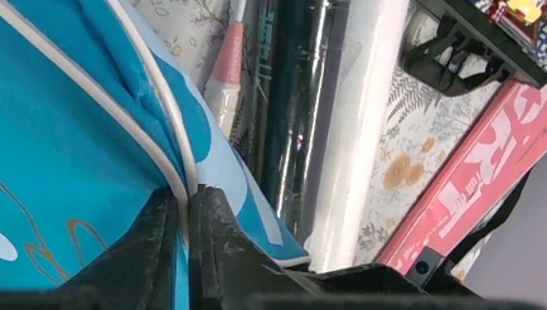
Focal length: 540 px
Range to pixel (96, 189), in inches?
6.2 in

Depth-wise, which is further back, pixel (272, 285) or pixel (345, 274)?
pixel (345, 274)

checking depth order, pixel (388, 43) or pixel (432, 27) nearer the camera?
pixel (388, 43)

From where the camera is, is pixel (25, 208) the more distant one compared to pixel (518, 58)? Answer yes or no.
no

